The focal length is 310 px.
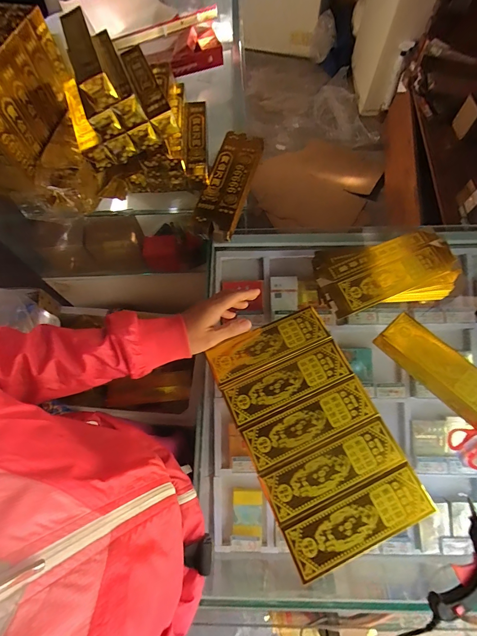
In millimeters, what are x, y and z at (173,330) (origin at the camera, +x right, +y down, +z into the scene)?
(-85, 16, 406)

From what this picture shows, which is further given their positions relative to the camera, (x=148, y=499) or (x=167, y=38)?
(x=167, y=38)

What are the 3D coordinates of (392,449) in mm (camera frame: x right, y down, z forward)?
(215, 184, 436)

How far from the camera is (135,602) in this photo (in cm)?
20.2

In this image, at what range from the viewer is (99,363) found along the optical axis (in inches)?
14.90

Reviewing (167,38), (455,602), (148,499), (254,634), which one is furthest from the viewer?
(254,634)

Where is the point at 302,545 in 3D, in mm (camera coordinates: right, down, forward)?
(81, 288, 395)

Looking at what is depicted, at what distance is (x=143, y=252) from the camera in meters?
0.86

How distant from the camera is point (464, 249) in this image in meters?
0.62

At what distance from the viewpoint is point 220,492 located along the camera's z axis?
607 millimetres

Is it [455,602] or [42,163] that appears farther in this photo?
[42,163]

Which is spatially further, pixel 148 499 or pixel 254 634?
pixel 254 634

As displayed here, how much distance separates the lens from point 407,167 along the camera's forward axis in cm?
157.3

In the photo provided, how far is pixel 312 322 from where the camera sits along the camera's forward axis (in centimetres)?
51.4

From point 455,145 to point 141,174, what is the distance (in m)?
1.36

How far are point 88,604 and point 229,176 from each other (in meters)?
0.67

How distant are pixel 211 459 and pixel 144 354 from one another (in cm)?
33.4

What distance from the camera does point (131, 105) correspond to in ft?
1.59

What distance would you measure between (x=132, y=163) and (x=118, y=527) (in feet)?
2.01

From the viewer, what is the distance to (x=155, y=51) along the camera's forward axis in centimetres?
81.1

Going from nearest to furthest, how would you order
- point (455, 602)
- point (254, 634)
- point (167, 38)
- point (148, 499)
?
point (148, 499) < point (455, 602) < point (167, 38) < point (254, 634)

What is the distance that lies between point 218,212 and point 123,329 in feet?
1.15

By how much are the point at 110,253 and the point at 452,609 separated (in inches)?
36.59
